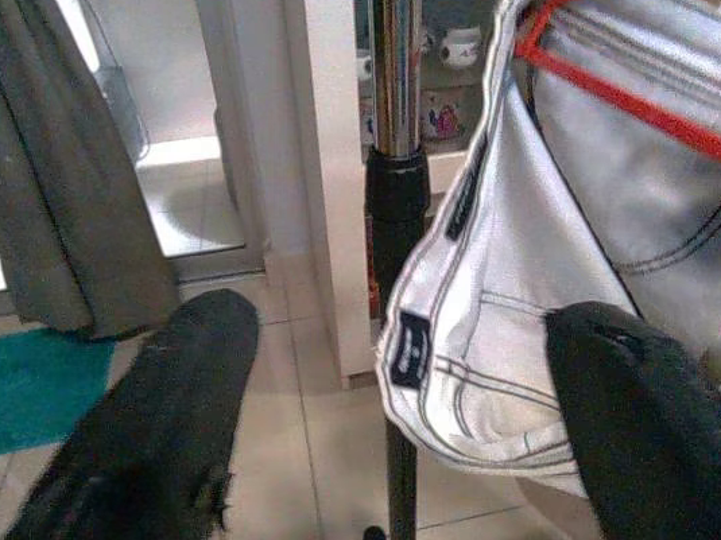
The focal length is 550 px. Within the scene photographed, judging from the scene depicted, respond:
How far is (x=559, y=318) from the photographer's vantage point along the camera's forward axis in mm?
98

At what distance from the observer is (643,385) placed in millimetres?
71

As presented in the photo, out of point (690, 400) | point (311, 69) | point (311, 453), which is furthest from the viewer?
point (311, 453)

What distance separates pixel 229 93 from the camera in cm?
106.6

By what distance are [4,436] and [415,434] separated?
3.477 feet

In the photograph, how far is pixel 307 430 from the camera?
1.010m

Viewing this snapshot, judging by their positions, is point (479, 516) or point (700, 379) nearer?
point (700, 379)

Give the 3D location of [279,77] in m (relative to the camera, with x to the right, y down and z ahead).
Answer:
(-0.150, -0.357, 1.019)

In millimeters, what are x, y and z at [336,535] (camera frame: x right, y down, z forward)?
(-38, 426, 858)

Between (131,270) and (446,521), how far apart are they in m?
0.758

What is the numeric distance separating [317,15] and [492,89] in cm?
47.5

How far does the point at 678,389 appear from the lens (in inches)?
2.67

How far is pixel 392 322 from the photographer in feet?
0.830

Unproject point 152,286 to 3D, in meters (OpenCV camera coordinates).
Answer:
(-0.434, 0.035, 1.137)

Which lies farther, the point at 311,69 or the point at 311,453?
the point at 311,453

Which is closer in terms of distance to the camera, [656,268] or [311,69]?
[656,268]

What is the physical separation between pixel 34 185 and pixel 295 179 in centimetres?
48.2

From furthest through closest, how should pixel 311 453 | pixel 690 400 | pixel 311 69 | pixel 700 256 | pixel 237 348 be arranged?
pixel 311 453 → pixel 311 69 → pixel 700 256 → pixel 237 348 → pixel 690 400

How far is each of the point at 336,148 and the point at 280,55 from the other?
0.337 meters

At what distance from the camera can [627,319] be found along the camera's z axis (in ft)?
0.277

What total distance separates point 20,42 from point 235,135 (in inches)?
15.61

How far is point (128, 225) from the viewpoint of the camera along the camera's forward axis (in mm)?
1040

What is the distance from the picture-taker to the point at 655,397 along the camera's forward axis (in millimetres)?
68
